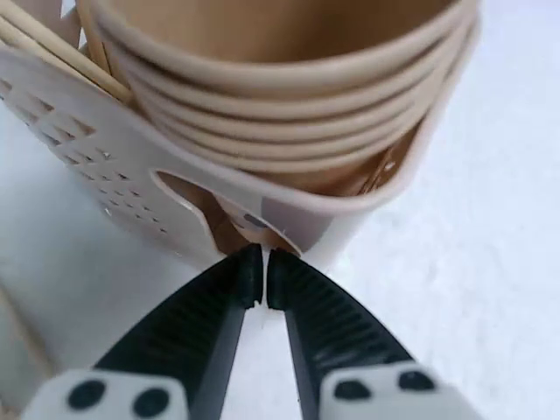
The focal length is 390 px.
- farther target (the point at [311, 344], the point at [535, 115]): point at [535, 115]
- the point at [67, 197] depth (cm): 24.7
- distance between the point at [381, 283] and the point at [535, 115] (cm): 18.0
- Distance (the point at [252, 373], the point at [67, 197]) (cm): 15.6
- depth of the point at [381, 283] (cm): 23.8
- lens-to-point at [409, 298] distance (cm): 23.6
- the point at [230, 396] camera depth (cm): 20.8
- the point at [252, 373] depth (from camera) (cm): 21.3
